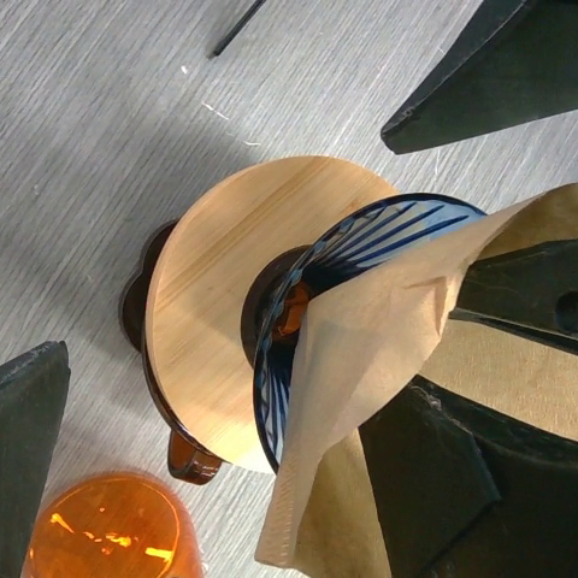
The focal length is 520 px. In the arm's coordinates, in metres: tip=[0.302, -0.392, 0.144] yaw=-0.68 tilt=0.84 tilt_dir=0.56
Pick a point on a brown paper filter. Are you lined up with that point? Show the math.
Brown paper filter: at (381, 336)
Where the gripper would land if it went straight down: (180, 337)
Gap right in the picture ~ 0.019 m
Gap up in the picture ~ 0.014 m
Picture right, in the arm's axes = (cos(yaw), sin(yaw)) = (cos(-0.68), sin(-0.68)) = (0.778, -0.629)
Picture up, in the arm's axes = (-sin(yaw), cos(yaw)) = (0.629, 0.778)
Move = gap right * picture right + gap up * picture up = 0.019 * (0.778, -0.629) + 0.014 * (0.629, 0.778) = (0.024, -0.001) m
Goal = tip + move = (0.302, -0.392) + (0.024, -0.001) = (0.326, -0.393) m
Length of the move = sqrt(0.024**2 + (-0.001)**2) = 0.024 m
Lined up (within 0.02 m)? 0.024 >= 0.02, so no
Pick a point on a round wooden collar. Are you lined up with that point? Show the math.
Round wooden collar: at (275, 205)
Where the gripper would land if it went straight down: (180, 337)
Gap right in the picture ~ 0.034 m
Gap up in the picture ~ 0.045 m
Picture right, in the arm's axes = (cos(yaw), sin(yaw)) = (cos(-0.68), sin(-0.68)) = (0.778, -0.629)
Picture up, in the arm's axes = (-sin(yaw), cos(yaw)) = (0.629, 0.778)
Move = gap right * picture right + gap up * picture up = 0.034 * (0.778, -0.629) + 0.045 * (0.629, 0.778) = (0.055, 0.014) m
Goal = tip + move = (0.302, -0.392) + (0.055, 0.014) = (0.357, -0.378) m
Length of the move = sqrt(0.055**2 + 0.014**2) = 0.057 m
Lined up (within 0.02 m)? 0.057 >= 0.02, so no
